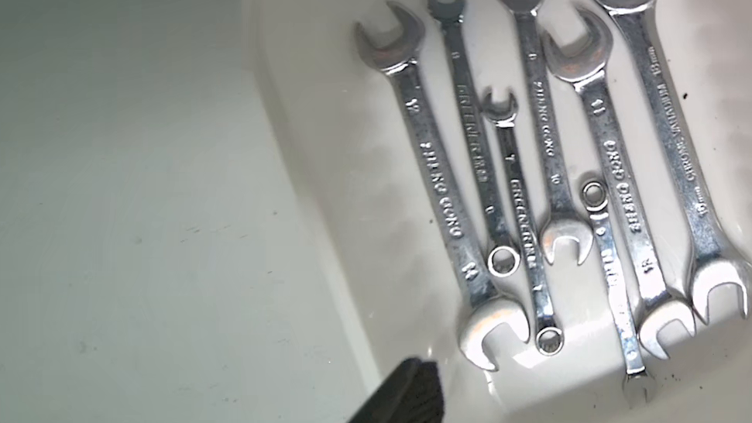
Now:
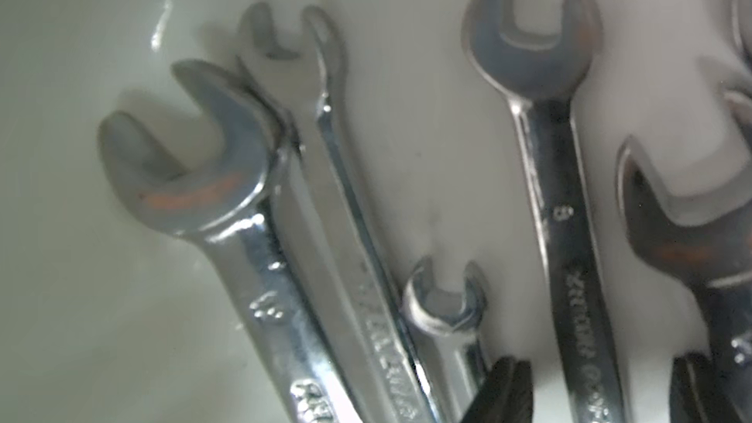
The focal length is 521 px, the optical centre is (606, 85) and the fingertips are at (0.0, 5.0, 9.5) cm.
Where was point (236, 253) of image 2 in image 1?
[401, 79]
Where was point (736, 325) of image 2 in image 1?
[592, 97]
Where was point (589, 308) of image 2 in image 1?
[549, 95]
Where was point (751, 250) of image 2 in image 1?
[592, 64]
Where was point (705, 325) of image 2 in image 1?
[580, 98]
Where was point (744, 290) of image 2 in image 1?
[593, 83]
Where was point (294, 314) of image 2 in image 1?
[423, 110]
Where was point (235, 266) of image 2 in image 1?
[400, 85]
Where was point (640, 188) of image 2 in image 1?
[552, 44]
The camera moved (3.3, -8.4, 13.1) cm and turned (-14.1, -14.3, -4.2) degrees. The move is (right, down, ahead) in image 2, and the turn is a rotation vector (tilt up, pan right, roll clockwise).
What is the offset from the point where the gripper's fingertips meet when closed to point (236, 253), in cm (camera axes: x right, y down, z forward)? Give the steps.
Same point in image 1: (401, 79)
Lens distortion: small
Without the rotation = (401, 79) rotated by (14.1, 14.3, 4.2) degrees = (542, -58)
Shift in y = -58 − 253 = -311 px
Pixels from centre = -58 − 85 = -143 px
Depth = (focal length × move down − pixels from centre × move ahead) ÷ shift = (521 × (-8.4) − (-143) × 13.1) ÷ (-311) = (-4376.4 − (-1873.3)) ÷ (-311) = -2503.1 ÷ (-311) = 8.0 cm
Right of the camera = (x − centre x) × depth ÷ focal length = (236 − 606) × 8.0 ÷ 521 = -5.7 cm
Down from the camera = (y − centre y) × depth ÷ focal length = (253 − 85) × 8.0 ÷ 521 = 2.6 cm
From the fingertips = (right, down, depth) − fingertips = (-5.7, 2.6, 8.0) − (0.0, 5.0, 9.5) = (-5.7, -2.4, -1.5) cm
Would the fingertips close on that exact spot? no
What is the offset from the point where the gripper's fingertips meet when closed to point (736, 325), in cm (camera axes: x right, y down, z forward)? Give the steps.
Same point in image 1: (592, 97)
Lens distortion: small
Without the rotation = (592, 97) rotated by (14.1, 14.3, 4.2) degrees = (730, -31)
Shift in y = -31 − 325 = -356 px
Pixels from centre = -31 − 85 = -116 px
Depth = (focal length × move down − pixels from centre × move ahead) ÷ shift = (521 × (-8.4) − (-116) × 13.1) ÷ (-356) = (-4376.4 − (-1519.6)) ÷ (-356) = -2856.8 ÷ (-356) = 8.0 cm
Right of the camera ≈ 2.0 cm
Down from the camera ≈ 3.5 cm
From the fingertips = (right, down, depth) − fingertips = (2.0, 3.5, 8.0) − (0.0, 5.0, 9.5) = (2.0, -1.5, -1.5) cm
Would the fingertips close on that exact spot? no
